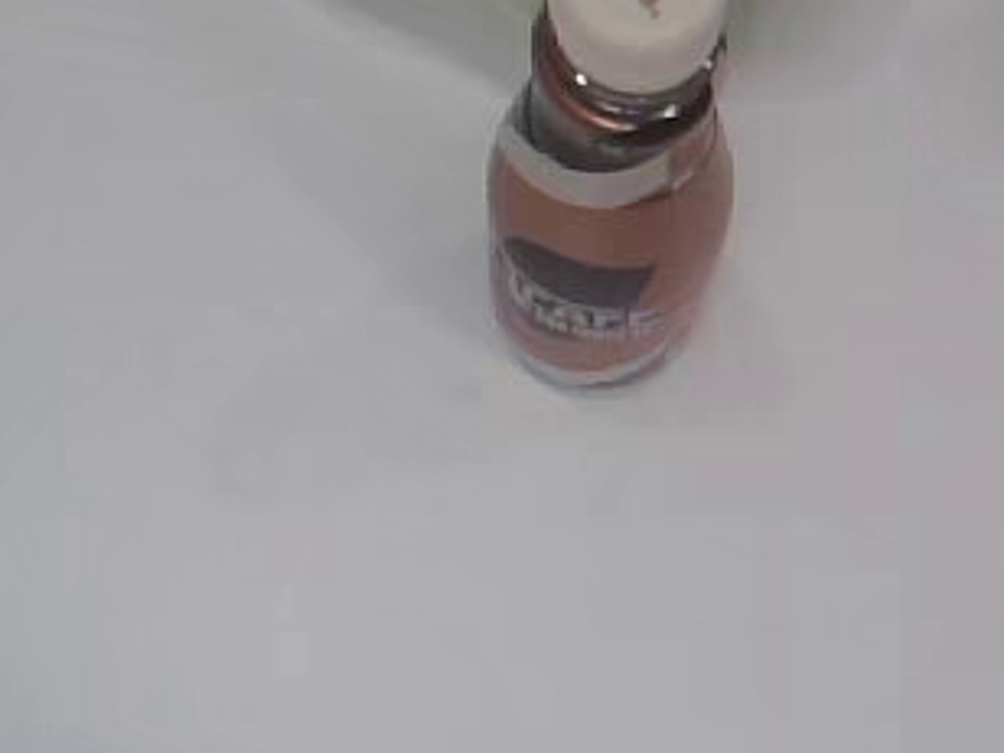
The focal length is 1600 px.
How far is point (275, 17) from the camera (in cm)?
44.8
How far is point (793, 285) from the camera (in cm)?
45.3
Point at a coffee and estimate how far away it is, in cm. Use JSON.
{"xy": [614, 167], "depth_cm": 32.5}
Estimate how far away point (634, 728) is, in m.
0.429
